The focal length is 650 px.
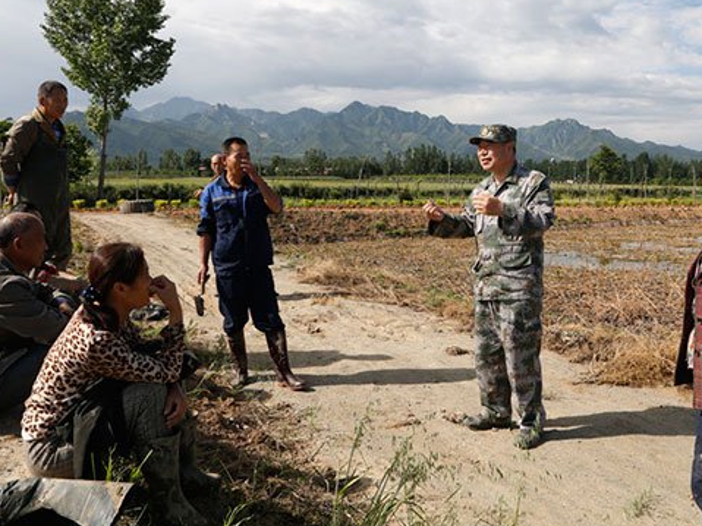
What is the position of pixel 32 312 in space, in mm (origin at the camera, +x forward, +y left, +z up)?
(3400, 1599, -252)

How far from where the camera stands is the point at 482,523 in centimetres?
308

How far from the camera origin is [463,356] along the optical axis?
5951mm

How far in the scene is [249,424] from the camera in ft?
13.9

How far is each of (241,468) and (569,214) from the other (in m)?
26.6

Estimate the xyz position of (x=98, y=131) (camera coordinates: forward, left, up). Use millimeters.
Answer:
(26524, 9963, 5236)

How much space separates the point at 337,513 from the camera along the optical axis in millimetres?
2723

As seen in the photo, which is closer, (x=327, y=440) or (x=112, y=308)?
(x=112, y=308)

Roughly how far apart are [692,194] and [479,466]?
4999cm

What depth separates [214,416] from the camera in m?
4.25

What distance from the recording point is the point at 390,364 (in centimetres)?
572

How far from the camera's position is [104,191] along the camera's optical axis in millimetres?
29586

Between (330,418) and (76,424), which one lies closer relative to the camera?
(76,424)

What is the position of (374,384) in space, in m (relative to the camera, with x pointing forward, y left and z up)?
(5.17, -0.19, -0.97)

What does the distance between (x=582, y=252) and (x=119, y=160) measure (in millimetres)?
47554

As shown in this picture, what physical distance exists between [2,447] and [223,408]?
4.47 ft

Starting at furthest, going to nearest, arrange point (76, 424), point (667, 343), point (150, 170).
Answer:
1. point (150, 170)
2. point (667, 343)
3. point (76, 424)

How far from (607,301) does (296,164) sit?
186 ft

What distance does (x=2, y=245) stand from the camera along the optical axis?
345 cm

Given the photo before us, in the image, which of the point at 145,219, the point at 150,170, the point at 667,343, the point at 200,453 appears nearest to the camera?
the point at 200,453

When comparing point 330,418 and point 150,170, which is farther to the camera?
point 150,170

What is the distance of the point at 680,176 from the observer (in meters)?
68.6

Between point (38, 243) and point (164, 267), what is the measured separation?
7.24 metres
